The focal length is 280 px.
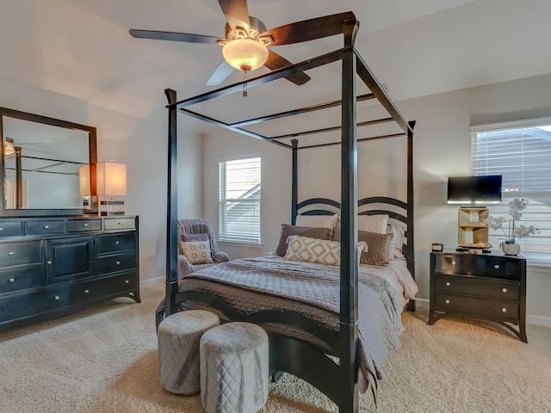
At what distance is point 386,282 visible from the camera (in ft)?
7.27

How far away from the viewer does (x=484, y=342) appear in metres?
2.52

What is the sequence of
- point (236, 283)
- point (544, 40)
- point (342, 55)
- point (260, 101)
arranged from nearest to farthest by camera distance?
point (342, 55), point (236, 283), point (544, 40), point (260, 101)

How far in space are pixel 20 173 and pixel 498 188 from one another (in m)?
4.93

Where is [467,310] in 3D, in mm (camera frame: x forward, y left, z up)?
(2809, -1902, -1025)

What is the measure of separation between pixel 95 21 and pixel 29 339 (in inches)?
117

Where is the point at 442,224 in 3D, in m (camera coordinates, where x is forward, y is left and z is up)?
(3.30, -1.95, -0.22)

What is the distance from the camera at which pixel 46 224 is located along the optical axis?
2920 millimetres

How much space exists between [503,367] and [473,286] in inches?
32.2

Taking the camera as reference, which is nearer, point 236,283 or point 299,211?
point 236,283

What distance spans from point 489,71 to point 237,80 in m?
2.77

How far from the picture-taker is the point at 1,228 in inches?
102

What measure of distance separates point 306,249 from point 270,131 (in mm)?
2394

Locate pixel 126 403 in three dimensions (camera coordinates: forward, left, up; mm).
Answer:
(1740, 915, -1210)

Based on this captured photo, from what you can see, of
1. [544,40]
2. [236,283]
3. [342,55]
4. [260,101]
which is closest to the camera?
[342,55]

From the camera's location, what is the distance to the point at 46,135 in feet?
10.7

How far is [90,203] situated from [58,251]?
81 centimetres

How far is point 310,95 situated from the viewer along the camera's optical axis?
3.75m

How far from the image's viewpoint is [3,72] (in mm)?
2895

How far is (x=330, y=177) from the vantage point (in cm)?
396

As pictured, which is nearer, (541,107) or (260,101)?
(541,107)

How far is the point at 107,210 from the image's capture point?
11.9 feet

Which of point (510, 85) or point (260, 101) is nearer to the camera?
point (510, 85)
